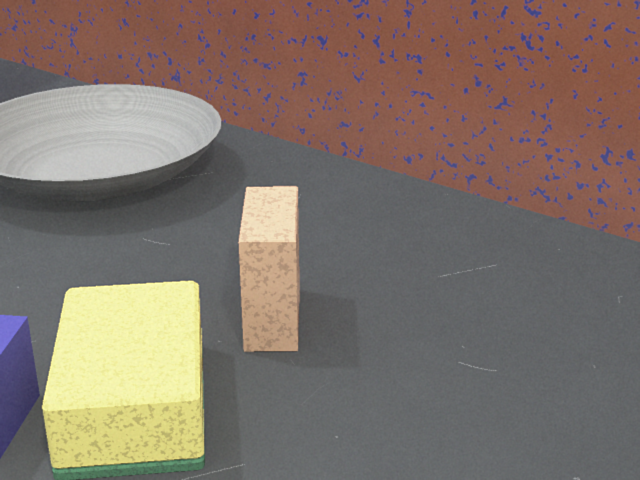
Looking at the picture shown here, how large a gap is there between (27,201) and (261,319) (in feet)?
0.836

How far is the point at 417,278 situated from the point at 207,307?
126 mm

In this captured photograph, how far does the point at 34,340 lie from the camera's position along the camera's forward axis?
22.19 inches

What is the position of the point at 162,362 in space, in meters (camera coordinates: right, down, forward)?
(-0.071, 0.055, 0.472)

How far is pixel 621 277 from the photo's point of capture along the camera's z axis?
621 mm

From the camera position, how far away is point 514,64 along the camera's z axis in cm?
81.9

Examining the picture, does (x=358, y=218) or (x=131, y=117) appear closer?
(x=358, y=218)

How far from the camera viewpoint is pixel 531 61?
2.653 feet

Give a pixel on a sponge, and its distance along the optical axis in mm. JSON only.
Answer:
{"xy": [127, 382], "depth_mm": 458}

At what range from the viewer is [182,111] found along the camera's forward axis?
0.798 metres

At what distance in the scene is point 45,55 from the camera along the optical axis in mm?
1180

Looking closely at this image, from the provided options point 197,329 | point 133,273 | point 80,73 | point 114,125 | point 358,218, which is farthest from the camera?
point 80,73

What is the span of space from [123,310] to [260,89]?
0.517 meters

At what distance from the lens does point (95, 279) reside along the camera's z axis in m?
0.622

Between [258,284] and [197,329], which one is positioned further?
[258,284]

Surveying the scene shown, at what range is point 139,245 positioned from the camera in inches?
26.01

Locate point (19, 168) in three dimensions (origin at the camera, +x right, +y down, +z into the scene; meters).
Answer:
(-0.217, -0.052, 0.755)

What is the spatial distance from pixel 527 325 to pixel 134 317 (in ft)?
0.704
